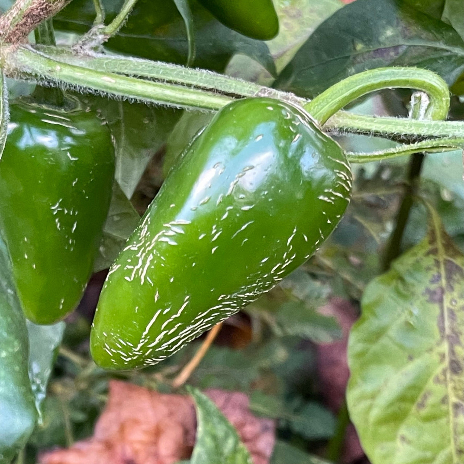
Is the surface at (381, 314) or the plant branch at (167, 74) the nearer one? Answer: The plant branch at (167, 74)
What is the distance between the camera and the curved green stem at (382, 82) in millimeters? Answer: 162 mm
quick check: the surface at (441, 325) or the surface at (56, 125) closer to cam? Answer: The surface at (56, 125)
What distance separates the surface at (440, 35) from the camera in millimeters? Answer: 210 mm
